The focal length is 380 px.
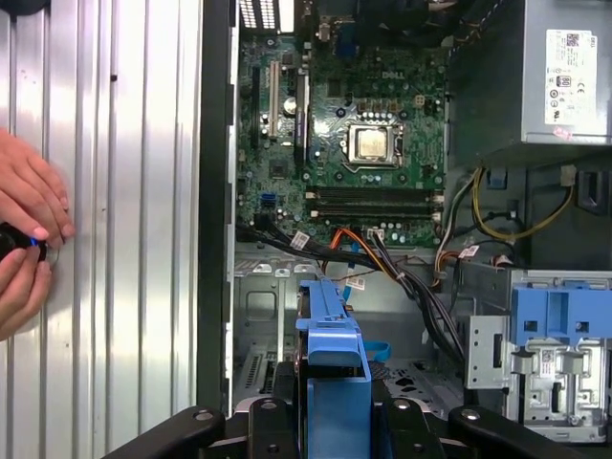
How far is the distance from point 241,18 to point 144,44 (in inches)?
5.29

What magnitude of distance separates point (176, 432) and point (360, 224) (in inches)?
14.34

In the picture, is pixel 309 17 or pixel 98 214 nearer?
pixel 309 17

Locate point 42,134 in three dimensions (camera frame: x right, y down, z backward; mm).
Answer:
(-319, -123, -457)

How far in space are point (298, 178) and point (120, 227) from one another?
8.91 inches

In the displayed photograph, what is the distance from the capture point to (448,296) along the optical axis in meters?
0.411

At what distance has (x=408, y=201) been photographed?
0.448 meters

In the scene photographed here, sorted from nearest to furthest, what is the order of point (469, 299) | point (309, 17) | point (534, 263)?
point (469, 299) → point (309, 17) → point (534, 263)

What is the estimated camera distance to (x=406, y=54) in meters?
0.450

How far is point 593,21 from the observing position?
1.019ft

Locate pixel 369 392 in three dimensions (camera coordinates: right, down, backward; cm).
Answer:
(2.1, 5.1, -12.2)

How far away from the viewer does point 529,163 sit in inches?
15.91

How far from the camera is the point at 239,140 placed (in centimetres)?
44.4

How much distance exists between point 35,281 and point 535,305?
50.4 cm

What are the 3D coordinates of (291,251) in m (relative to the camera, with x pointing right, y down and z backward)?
(-0.013, 0.017, -0.391)

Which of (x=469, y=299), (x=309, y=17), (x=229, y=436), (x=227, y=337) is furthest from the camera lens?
(x=309, y=17)

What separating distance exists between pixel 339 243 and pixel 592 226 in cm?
24.0

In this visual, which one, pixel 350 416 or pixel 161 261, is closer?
pixel 350 416

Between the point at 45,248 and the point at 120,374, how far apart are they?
0.176m

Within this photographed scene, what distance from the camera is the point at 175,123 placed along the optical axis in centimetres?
46.1

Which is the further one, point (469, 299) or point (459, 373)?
point (469, 299)

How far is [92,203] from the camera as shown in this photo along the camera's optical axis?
45.9cm

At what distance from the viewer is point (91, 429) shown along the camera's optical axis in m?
0.462
